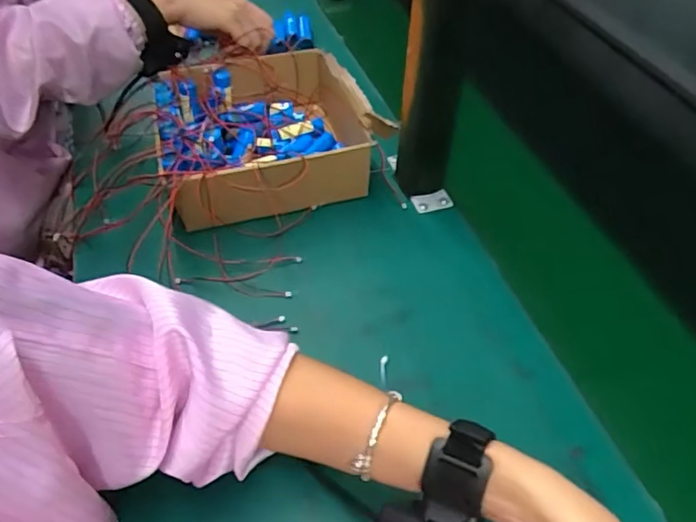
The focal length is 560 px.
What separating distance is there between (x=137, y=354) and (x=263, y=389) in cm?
7.6

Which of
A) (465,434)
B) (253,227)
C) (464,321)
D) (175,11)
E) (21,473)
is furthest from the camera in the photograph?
(175,11)

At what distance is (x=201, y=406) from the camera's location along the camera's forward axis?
0.322 m

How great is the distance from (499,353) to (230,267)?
0.853 ft

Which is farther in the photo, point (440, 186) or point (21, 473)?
point (440, 186)

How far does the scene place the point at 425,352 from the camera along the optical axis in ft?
1.582

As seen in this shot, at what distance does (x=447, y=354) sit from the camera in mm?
480

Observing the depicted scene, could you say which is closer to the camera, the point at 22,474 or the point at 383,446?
the point at 22,474

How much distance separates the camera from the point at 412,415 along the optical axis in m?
0.337

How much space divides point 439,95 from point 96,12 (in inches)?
14.33

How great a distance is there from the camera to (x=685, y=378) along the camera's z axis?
18.41 inches

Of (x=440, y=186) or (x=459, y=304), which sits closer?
(x=459, y=304)

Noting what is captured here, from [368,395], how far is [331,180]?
0.282 m

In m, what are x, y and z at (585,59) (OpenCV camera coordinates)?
(0.637, -0.541, 1.501)

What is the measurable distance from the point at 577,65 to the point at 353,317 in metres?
1.325

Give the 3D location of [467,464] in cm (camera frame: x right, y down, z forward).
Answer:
(6.6, 11.3, 31.0)

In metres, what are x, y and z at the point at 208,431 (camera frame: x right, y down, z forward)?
(-0.081, 0.099, 0.326)

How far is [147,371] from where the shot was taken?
12.59 inches

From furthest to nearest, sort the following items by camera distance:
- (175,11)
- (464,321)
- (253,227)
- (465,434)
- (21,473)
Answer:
(175,11) → (253,227) → (464,321) → (465,434) → (21,473)

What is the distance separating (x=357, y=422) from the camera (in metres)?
0.339

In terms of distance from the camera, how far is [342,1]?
37.68 inches

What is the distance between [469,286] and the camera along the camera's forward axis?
1.717 feet

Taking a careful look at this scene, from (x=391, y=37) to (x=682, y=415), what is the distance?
2.438 ft
